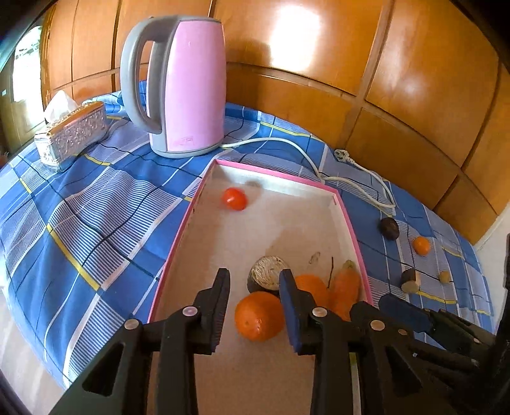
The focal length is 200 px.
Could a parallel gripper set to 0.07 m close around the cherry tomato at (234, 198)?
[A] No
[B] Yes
[B]

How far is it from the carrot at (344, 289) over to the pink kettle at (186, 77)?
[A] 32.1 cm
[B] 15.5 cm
[A]

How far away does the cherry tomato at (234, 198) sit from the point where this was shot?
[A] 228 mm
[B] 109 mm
[A]

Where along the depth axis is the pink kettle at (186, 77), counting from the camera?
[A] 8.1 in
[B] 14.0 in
[A]

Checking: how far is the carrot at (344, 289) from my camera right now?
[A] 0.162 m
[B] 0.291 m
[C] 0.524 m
[A]

